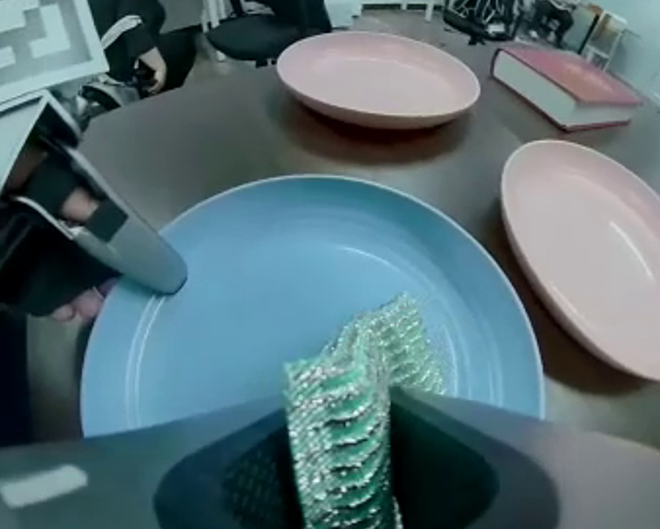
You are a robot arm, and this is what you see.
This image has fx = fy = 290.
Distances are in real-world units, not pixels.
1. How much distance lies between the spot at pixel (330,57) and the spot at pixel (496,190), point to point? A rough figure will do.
Measured in 3D, the distance from the spot at pixel (330,57) to the spot at pixel (496,190) is 29 centimeters.
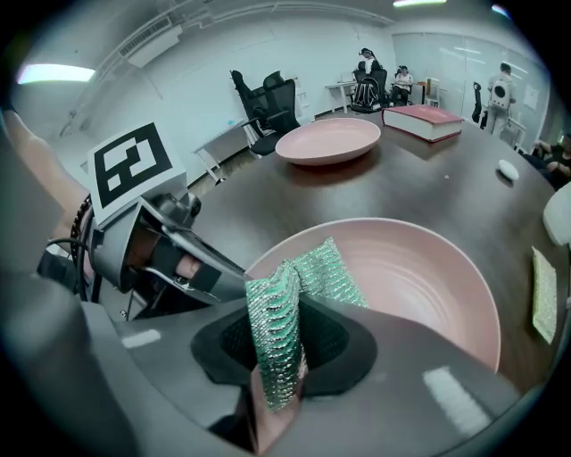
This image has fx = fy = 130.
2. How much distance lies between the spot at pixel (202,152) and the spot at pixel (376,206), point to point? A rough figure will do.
Measured in 3D, the distance from the spot at pixel (202,152) to the spot at pixel (376,206) is 336 centimeters.
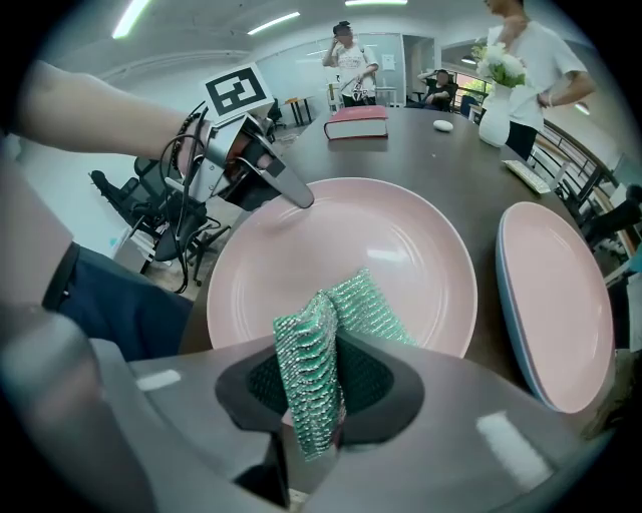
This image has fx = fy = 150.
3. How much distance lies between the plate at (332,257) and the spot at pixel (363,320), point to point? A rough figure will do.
Measured in 3D, the distance from the plate at (332,257) to the spot at pixel (363,320) is 7 centimeters.
